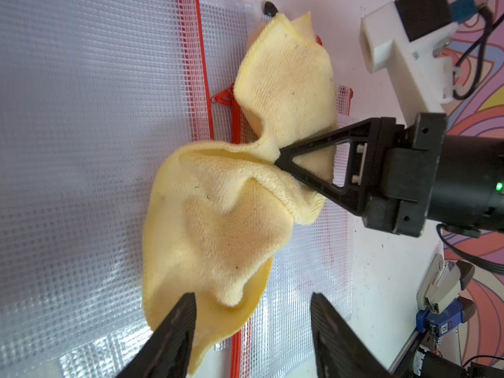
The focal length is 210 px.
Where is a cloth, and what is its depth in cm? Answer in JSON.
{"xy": [225, 212], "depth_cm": 14.6}
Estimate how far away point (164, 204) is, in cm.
13.3
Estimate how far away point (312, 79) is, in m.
0.17
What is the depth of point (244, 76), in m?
0.15
